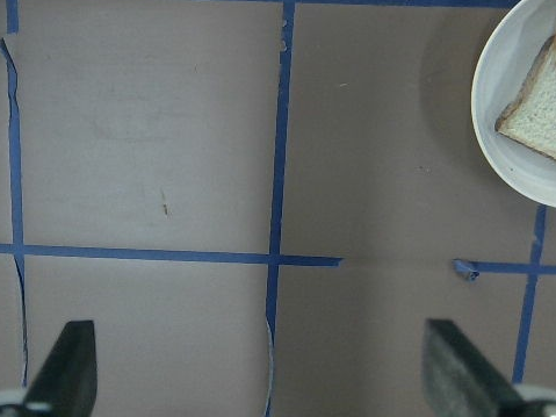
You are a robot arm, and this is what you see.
Q1. Distance the end effector must still advance to draw even with the plate seen at (x=520, y=34), in m?
A1. 0.318

Q2. distance left right from fingers to the bread seen at (x=541, y=120), in m?
A2. right 0.263

Q3. Identify whether the end effector should move up or down in the wrist image to point at the plate seen at (x=520, y=34).
A3. up

Q4. Which way must you shift to be aligned with the plate seen at (x=520, y=34): left or right?
A4. right

Q5. Estimate the distance from the camera to the bread seen at (x=541, y=120). [m]
A5. 0.455

